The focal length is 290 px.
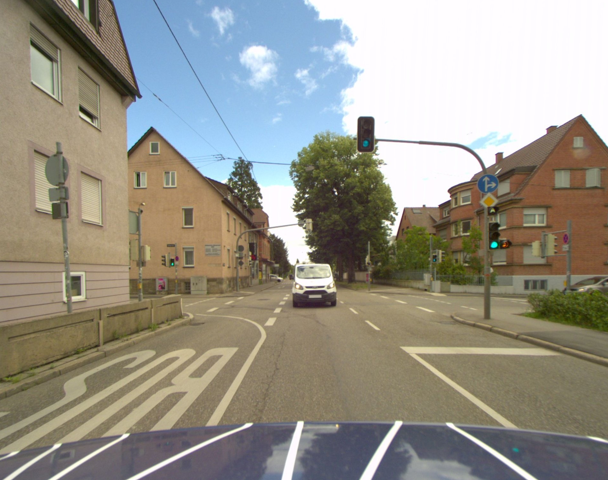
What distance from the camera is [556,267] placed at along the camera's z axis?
22047mm

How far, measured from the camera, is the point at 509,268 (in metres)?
22.6

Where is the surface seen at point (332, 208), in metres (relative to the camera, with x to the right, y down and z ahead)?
(3.03, -3.21, 31.76)

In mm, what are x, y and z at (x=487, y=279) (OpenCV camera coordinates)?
(14138, 3139, 22367)

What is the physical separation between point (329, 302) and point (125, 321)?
30.6ft

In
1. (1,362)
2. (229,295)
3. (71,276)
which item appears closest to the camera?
(1,362)

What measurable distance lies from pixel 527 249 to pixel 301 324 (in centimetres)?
2169

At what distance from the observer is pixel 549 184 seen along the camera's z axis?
22.7 m

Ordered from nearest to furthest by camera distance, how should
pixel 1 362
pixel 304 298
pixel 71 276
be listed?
pixel 1 362 < pixel 71 276 < pixel 304 298

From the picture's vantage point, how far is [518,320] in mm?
8960

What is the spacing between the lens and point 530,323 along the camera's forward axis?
28.2 ft

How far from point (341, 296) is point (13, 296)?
15938mm

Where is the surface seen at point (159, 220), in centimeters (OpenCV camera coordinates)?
(-1092, -139, 2220)

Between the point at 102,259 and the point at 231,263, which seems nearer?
the point at 102,259

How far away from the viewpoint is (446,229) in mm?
33198

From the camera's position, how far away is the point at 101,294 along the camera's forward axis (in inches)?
336

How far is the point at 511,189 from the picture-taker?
78.0 ft

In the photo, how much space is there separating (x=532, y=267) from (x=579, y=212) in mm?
5345

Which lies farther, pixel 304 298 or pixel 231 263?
pixel 231 263

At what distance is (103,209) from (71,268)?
88.4 inches

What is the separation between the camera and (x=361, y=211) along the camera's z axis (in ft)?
100

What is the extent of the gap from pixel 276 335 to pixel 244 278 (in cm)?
2255

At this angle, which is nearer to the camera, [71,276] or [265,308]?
[71,276]
